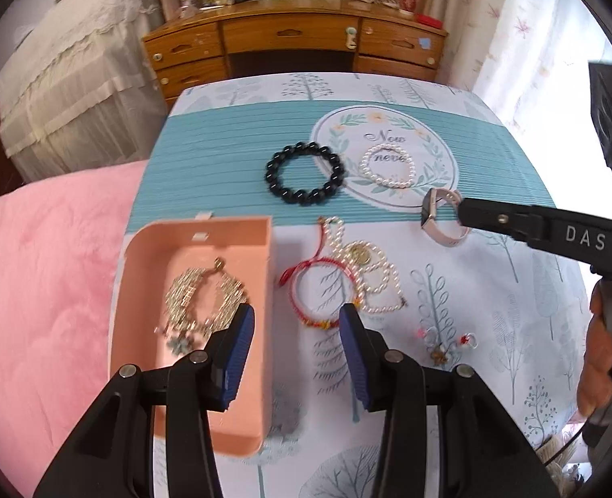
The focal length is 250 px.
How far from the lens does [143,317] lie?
0.610 feet

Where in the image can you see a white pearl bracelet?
[389,166]

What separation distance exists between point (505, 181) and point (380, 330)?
0.319 metres

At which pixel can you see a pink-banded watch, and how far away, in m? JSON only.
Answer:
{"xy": [441, 222], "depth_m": 0.248}

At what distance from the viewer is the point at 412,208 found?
25.6 cm

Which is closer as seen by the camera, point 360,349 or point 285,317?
point 360,349

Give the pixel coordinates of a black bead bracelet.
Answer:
(304, 174)

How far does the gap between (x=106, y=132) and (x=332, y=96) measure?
1.222 m

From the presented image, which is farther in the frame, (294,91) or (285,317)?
(294,91)

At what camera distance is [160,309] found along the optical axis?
0.199 meters

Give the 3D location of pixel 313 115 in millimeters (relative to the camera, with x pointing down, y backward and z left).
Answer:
(-195, -326, -13)

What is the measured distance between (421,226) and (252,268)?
0.590 feet

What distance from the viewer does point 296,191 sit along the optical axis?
9.81 inches

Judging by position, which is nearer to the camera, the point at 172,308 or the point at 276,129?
the point at 172,308

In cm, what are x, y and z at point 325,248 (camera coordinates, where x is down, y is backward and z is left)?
(0.0, -23.3, -1.8)

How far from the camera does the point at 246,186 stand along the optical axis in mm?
267

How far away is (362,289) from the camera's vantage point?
8.48 inches

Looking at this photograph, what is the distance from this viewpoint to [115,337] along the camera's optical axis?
14.8cm

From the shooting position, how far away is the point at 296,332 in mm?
200

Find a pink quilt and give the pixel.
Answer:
(42, 291)

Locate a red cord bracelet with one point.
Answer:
(316, 295)

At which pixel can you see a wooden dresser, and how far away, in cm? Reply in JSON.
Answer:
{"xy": [296, 41], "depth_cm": 67.7}

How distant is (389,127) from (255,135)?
19.4cm
